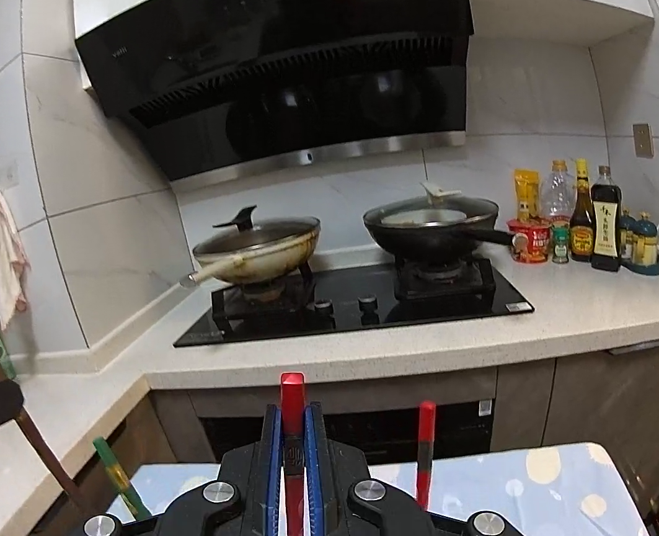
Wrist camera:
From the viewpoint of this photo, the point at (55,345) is 28.0 in away.
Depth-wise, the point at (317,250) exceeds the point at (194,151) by 6.3 in.
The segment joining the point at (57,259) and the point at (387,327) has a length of 27.0 in.
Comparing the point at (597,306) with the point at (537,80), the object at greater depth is the point at (537,80).
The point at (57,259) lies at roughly 25.6 in from the camera.
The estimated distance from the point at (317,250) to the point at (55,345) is 31.3 in.
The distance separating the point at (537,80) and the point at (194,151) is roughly 42.0 in.
